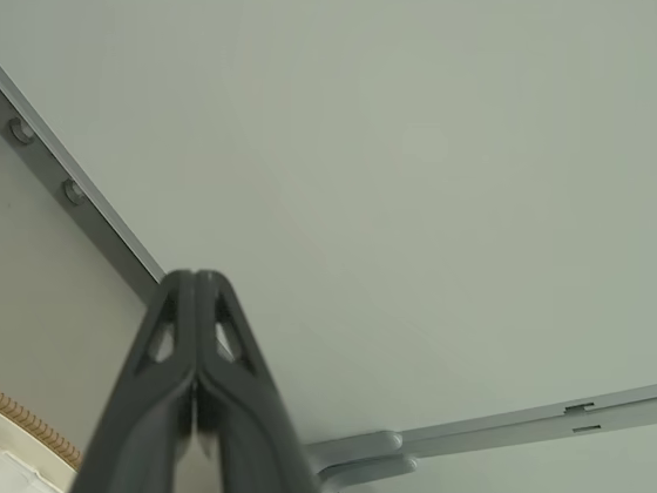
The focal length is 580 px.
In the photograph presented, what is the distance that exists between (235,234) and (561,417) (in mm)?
528

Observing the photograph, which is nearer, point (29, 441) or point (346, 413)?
point (29, 441)

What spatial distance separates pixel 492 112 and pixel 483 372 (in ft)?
1.237

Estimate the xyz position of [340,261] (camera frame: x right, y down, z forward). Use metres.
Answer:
(0.015, 0.017, 0.721)

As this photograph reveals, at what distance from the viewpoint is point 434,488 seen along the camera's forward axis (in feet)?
3.309

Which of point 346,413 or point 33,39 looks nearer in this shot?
point 33,39

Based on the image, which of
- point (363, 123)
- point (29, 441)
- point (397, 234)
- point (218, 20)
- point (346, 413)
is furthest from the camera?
point (346, 413)

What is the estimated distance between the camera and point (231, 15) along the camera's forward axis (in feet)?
1.779

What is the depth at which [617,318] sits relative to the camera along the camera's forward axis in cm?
76.4

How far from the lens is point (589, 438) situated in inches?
35.46

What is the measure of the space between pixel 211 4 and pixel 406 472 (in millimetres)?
766

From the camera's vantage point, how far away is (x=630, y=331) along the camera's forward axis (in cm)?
77.8

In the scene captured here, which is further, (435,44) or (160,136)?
(160,136)

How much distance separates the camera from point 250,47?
561 mm

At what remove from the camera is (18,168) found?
651 mm

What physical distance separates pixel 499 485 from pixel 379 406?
256 mm

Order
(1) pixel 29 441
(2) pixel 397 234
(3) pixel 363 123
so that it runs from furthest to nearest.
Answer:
(2) pixel 397 234 > (3) pixel 363 123 > (1) pixel 29 441

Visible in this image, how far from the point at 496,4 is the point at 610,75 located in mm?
124

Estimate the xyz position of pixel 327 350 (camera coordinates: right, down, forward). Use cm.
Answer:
(0.0, 14.4, 82.0)

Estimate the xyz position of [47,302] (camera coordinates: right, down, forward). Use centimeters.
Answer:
(-32.6, 6.6, 62.7)

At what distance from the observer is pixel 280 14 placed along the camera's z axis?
542 mm

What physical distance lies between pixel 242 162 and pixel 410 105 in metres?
0.180

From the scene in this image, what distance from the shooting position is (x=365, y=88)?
0.588 metres
